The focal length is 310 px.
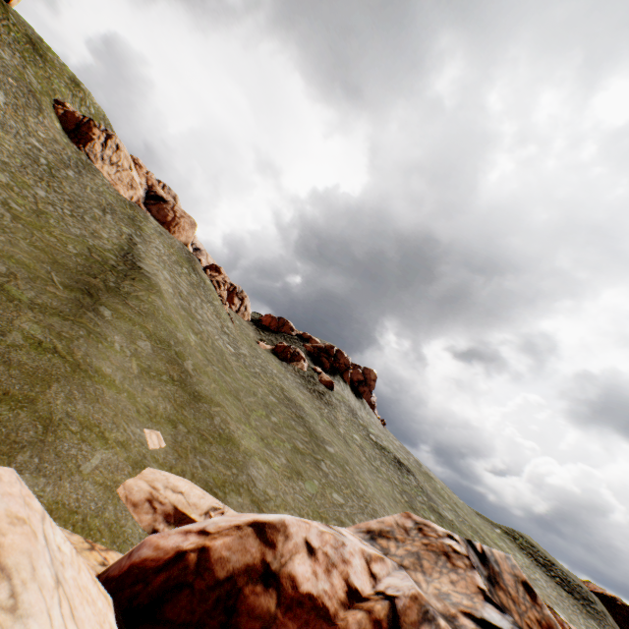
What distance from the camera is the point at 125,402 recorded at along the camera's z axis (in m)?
13.2

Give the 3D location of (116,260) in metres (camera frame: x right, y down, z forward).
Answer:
(-15.61, -4.22, 24.80)

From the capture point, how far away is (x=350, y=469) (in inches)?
1075

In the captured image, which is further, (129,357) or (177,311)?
(177,311)

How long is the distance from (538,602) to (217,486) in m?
12.2

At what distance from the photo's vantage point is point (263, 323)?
66.2 metres

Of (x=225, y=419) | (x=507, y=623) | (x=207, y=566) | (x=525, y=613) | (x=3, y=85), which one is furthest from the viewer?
(x=3, y=85)

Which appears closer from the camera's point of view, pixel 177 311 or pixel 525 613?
pixel 525 613

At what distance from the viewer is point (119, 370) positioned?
1460cm

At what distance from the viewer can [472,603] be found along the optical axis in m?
7.87

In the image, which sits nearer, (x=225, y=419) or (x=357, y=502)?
(x=225, y=419)

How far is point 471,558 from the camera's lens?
10172 mm

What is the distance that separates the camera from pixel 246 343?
43.9m

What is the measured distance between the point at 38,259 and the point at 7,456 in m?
13.4

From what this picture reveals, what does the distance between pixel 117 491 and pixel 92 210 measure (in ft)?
99.0

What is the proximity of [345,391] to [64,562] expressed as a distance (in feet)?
182

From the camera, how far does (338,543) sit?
744 centimetres

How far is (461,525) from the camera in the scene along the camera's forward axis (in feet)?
133

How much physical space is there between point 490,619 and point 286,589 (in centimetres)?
549

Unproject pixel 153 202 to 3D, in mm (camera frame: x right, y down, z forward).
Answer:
(-27096, -18810, 53031)

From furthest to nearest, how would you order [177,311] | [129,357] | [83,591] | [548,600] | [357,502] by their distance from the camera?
[548,600] > [177,311] > [357,502] > [129,357] > [83,591]

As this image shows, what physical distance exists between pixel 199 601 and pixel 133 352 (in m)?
14.3

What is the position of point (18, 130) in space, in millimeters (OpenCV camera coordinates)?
(-28428, -17679, 30172)
